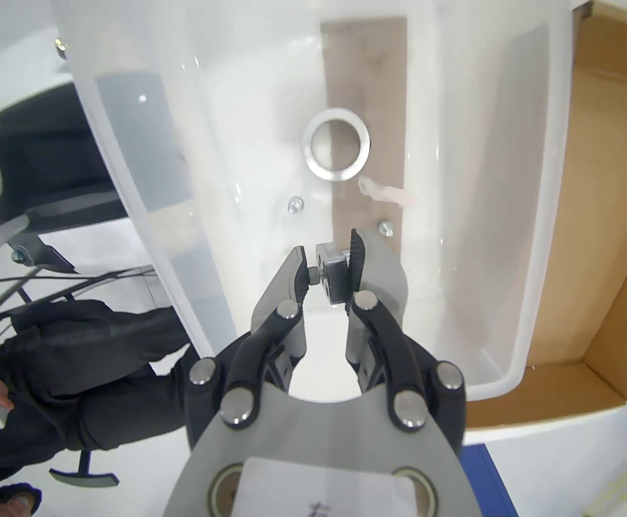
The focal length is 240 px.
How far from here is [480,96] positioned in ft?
0.56

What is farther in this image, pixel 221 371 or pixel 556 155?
pixel 556 155

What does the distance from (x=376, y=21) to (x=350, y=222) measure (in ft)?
0.47

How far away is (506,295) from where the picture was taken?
0.15 m

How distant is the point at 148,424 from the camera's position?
608mm

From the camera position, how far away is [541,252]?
4.45 inches

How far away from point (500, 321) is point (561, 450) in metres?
2.67

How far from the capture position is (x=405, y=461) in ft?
0.16

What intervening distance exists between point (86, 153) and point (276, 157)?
0.64 metres

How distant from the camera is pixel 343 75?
164mm

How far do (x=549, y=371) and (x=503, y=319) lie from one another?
8.30 inches

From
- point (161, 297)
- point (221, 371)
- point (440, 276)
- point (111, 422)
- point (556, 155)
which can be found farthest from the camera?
point (161, 297)

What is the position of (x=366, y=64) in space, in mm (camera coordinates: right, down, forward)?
(31, -129, 162)

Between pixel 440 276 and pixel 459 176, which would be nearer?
pixel 459 176

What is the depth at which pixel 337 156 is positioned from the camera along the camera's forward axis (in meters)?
0.18

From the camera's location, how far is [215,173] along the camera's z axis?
188mm

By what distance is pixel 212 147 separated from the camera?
18.0cm

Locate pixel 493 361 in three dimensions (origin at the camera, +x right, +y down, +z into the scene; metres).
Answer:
(0.116, 0.078, 0.157)

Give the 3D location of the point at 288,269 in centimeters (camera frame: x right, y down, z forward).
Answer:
(-1.6, 1.0, 11.1)

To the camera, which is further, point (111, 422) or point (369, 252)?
point (111, 422)

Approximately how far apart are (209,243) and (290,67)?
15.5cm

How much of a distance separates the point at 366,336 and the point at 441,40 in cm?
20.2

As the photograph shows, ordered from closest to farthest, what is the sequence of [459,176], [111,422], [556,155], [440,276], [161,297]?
[556,155] → [459,176] → [440,276] → [111,422] → [161,297]
